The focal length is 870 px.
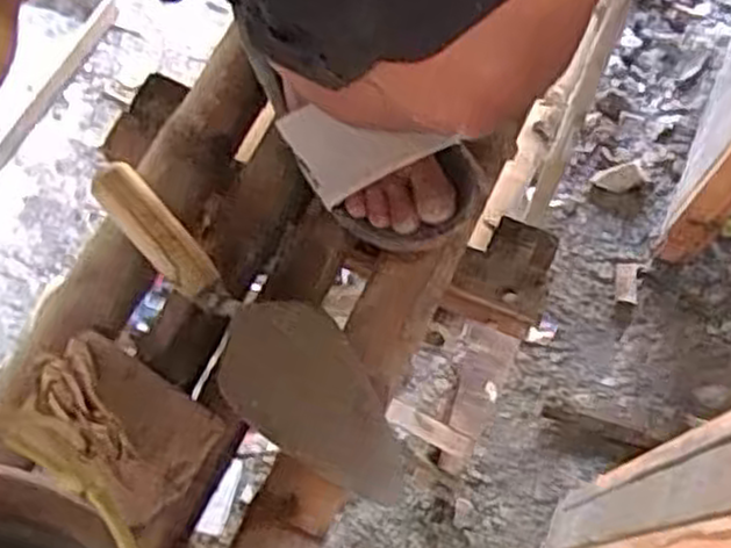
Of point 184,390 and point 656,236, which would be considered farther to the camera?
point 656,236

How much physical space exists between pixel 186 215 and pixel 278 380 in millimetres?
164

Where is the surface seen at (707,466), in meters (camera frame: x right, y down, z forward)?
(0.461, 0.260, 1.158)

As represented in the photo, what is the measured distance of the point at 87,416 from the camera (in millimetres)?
528

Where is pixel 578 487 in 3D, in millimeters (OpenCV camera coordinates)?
(533, 534, 2156)

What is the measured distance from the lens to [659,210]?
8.195ft

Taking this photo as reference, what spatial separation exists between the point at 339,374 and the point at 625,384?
1.905 meters

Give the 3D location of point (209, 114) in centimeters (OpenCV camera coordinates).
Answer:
(-12.0, -12.3, 66.8)

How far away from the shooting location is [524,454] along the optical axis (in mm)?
2273

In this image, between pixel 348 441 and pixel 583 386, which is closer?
pixel 348 441

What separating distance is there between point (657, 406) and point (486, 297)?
1794 mm

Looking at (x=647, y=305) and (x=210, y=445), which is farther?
(x=647, y=305)

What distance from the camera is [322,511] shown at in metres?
0.577

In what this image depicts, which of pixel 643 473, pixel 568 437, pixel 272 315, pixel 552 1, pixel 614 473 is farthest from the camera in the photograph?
pixel 568 437

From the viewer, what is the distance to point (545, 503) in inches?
86.54

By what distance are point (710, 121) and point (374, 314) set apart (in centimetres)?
199.7

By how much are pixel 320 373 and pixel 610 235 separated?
81.51 inches

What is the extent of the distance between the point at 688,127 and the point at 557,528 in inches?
50.06

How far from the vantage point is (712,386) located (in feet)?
7.684

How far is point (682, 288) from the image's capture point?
2428 mm

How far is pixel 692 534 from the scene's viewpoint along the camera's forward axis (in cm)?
111.2

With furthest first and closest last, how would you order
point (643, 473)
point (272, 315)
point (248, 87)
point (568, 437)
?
1. point (568, 437)
2. point (643, 473)
3. point (248, 87)
4. point (272, 315)

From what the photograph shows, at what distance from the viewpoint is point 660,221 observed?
2.497 meters
